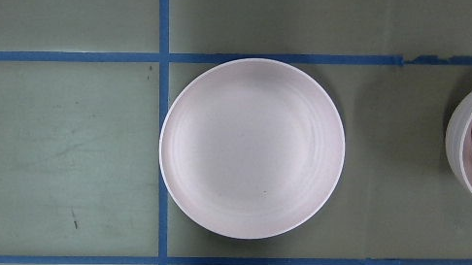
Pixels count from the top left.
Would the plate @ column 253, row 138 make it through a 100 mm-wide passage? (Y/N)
N.
